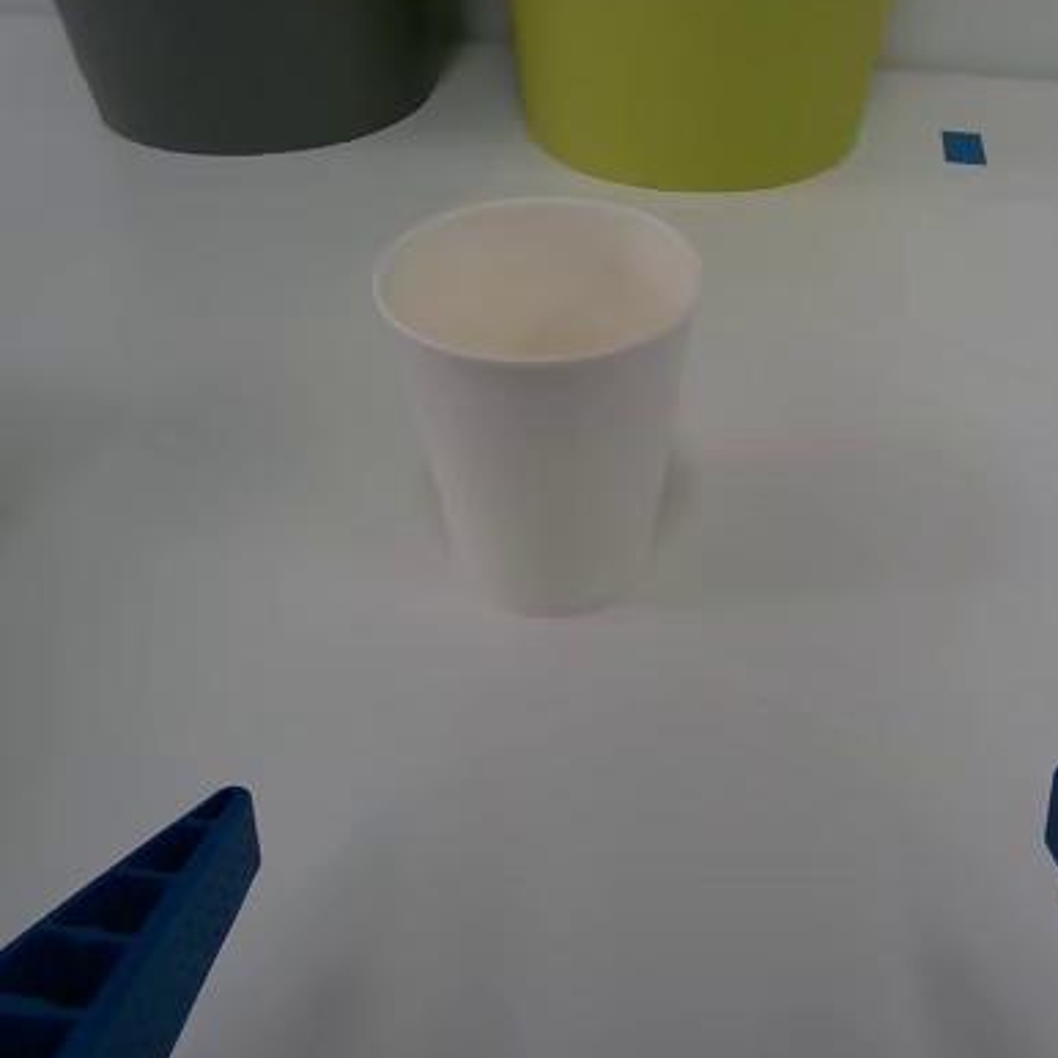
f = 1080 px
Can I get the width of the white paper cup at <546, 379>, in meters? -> 0.058
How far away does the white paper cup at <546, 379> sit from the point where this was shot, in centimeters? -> 20.9
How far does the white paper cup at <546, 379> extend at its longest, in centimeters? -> 9.8
